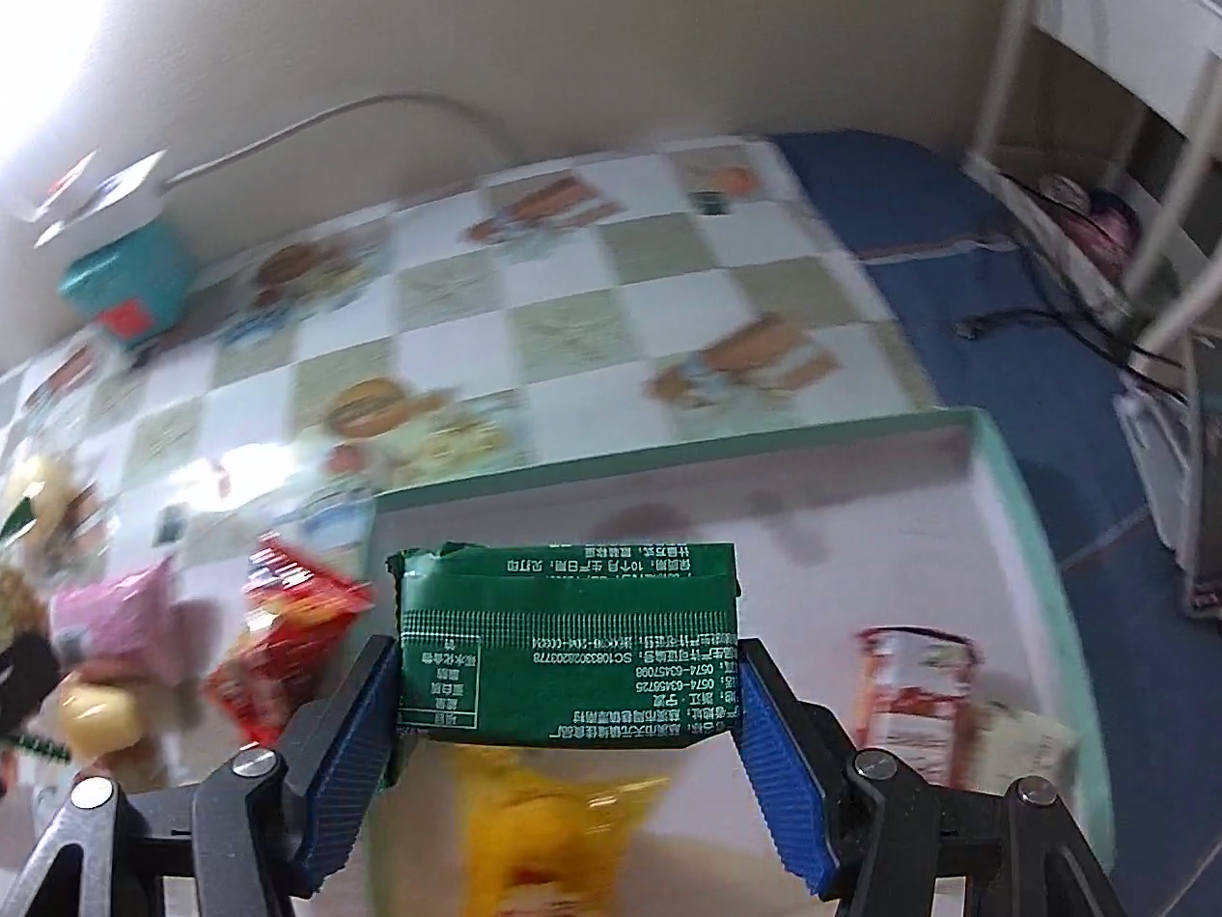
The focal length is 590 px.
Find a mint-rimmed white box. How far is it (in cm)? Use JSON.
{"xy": [1021, 504], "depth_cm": 21.1}
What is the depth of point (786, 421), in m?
0.277
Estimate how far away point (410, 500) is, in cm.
25.0
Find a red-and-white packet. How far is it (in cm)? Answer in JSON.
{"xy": [915, 697], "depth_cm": 18.1}
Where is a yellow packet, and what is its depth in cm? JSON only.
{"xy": [539, 880], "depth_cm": 14.7}
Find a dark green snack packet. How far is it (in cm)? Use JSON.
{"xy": [568, 639], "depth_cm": 11.0}
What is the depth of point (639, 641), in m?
0.109
